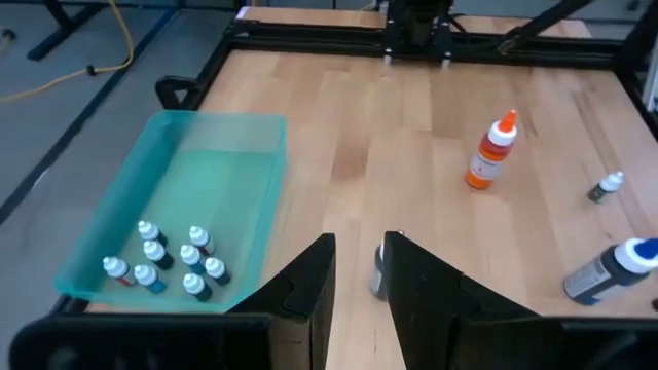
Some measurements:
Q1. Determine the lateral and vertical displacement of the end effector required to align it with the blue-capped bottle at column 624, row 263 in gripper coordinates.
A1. Right 248 mm; down 107 mm

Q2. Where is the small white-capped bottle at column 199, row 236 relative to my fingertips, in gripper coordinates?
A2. Left 158 mm; down 121 mm; forward 231 mm

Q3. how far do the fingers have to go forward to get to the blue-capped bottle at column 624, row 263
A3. 156 mm

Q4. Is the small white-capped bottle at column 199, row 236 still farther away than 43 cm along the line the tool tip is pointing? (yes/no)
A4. No

